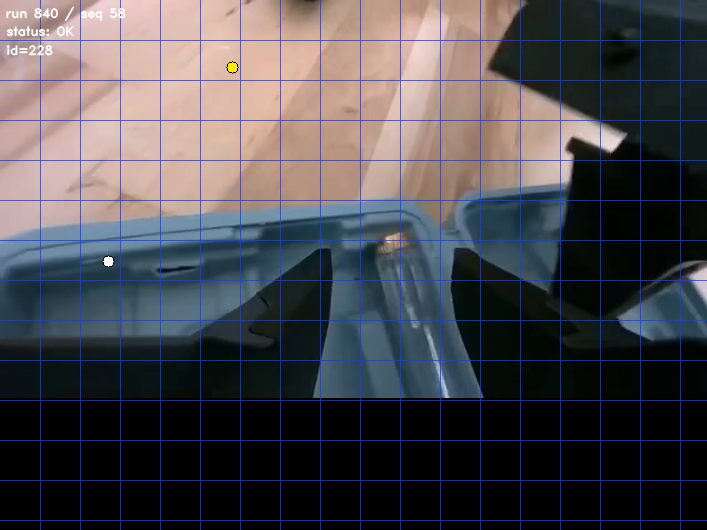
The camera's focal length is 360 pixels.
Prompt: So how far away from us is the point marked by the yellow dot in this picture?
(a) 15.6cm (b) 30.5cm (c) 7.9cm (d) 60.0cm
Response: (a)

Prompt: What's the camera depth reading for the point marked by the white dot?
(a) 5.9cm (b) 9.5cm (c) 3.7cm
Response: (b)

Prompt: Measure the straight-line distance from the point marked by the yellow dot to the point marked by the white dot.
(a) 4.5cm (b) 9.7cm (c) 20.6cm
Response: (b)

